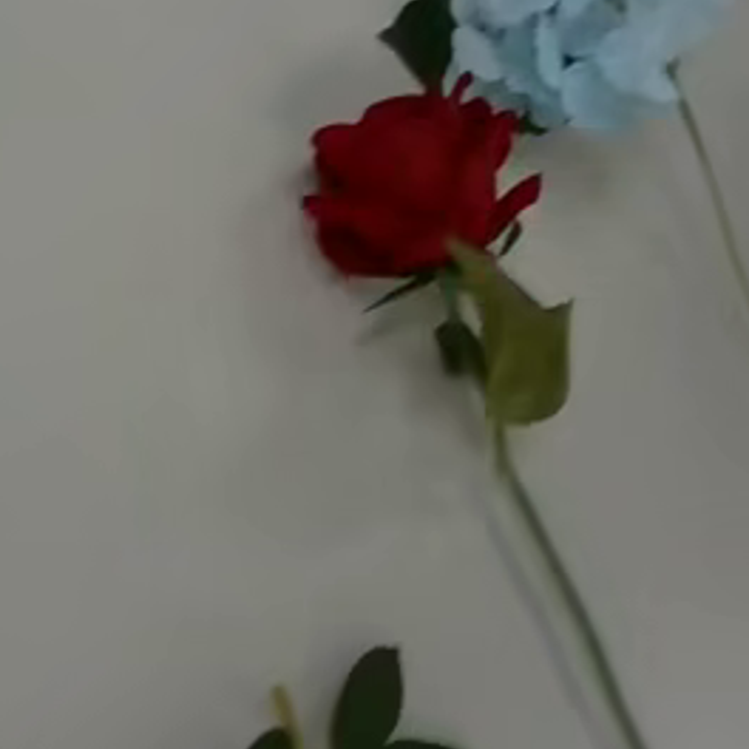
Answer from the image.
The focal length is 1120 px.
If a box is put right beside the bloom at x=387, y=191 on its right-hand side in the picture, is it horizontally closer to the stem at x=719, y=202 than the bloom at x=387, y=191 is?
yes
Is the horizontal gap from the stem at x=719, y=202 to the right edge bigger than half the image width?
no
